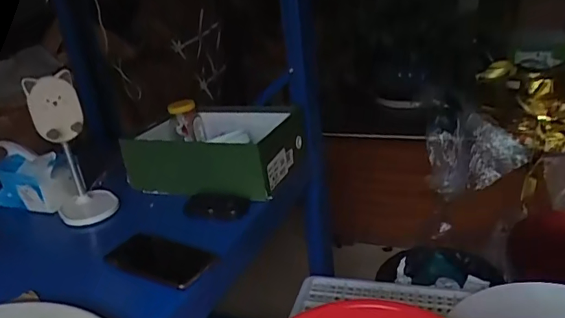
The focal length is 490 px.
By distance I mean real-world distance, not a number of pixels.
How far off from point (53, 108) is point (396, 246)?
1.383 meters

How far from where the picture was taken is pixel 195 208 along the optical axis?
83.9cm

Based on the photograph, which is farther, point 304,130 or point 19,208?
point 304,130

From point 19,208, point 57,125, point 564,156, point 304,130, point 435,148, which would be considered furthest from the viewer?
point 435,148

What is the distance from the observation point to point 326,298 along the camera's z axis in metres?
0.976

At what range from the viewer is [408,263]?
1267 millimetres

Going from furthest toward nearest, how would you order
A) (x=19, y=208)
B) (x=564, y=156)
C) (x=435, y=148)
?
(x=435, y=148) > (x=564, y=156) > (x=19, y=208)

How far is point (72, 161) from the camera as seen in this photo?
3.039ft

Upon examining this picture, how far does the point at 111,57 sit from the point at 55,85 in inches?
27.02

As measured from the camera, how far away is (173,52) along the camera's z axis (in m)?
1.888

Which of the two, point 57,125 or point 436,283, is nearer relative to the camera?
point 57,125

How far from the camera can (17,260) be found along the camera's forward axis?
0.882 meters

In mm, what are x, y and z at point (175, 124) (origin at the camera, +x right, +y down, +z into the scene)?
(-241, -77, 1099)

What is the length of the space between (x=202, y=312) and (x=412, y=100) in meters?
1.206

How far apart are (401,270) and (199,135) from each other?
608 mm

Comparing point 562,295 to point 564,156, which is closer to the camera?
point 562,295

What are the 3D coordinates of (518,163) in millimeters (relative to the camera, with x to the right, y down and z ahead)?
(611, 13, 1267)

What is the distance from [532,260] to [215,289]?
2.463 feet

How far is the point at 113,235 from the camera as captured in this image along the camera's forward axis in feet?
3.028

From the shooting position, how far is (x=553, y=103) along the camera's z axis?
122.2cm

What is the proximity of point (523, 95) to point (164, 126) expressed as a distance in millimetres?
880

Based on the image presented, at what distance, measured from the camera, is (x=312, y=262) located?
1.451 m

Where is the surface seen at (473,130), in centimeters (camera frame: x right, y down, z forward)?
(50.2, -7.6, 128.5)
